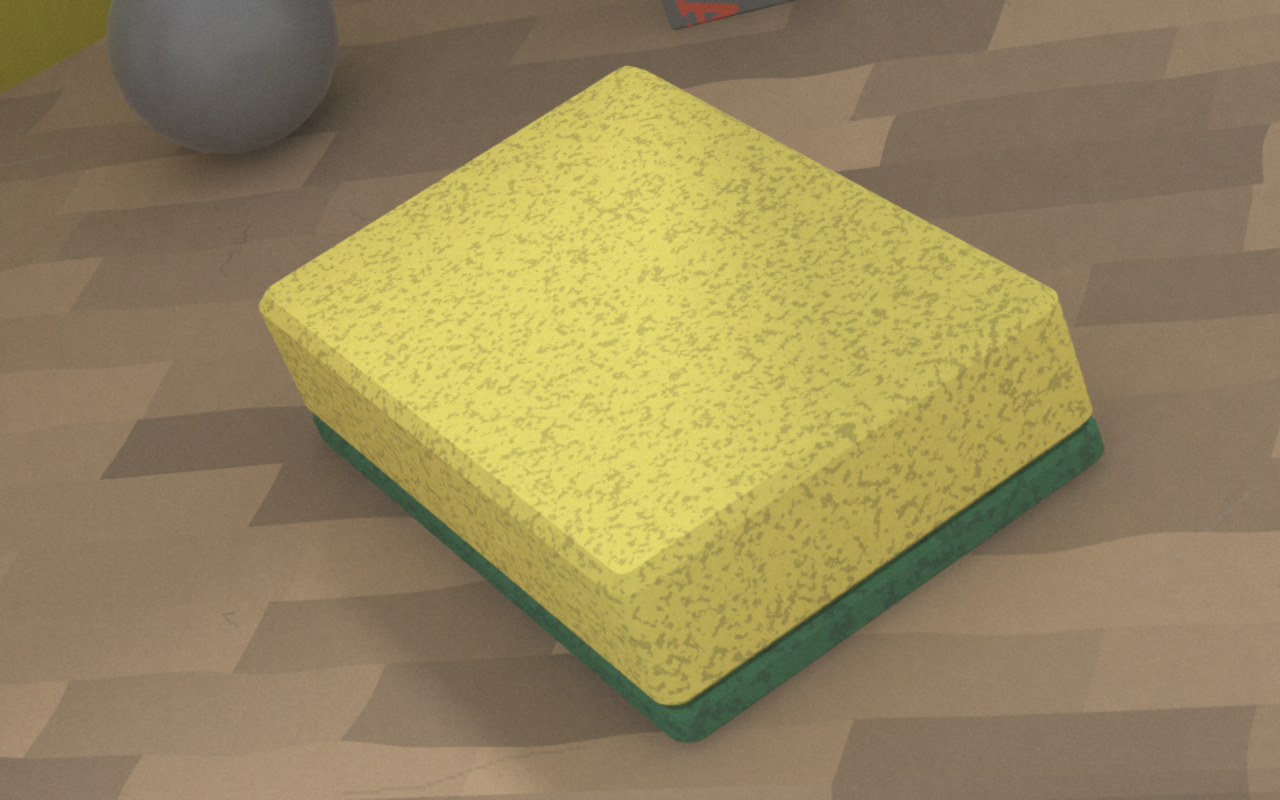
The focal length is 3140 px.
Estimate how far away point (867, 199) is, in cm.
45.2
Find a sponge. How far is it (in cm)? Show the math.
Location: (684, 391)
Opposite edges: (443, 543), (911, 213)
Apparent span = sqrt((911 - 443)^2 + (543 - 213)^2) = 573 px
True span: about 8.5 cm
Distance = focal length * true span / apparent span = 3140 * 8.5 / 573 = 46.6 cm
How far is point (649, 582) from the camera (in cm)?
40.1
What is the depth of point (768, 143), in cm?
47.3
